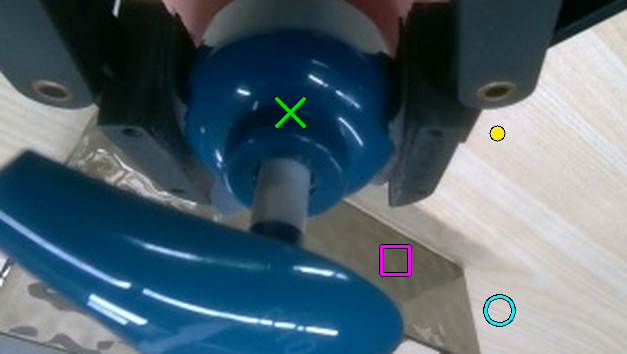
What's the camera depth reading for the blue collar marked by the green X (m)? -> 0.070 metres
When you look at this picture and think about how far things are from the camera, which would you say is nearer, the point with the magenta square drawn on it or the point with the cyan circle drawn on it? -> The point with the magenta square drawn on it
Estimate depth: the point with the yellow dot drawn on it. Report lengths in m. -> 0.240 metres
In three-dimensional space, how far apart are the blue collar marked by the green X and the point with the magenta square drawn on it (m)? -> 0.223 metres
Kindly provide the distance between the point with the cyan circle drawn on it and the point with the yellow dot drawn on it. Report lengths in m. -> 0.195 metres
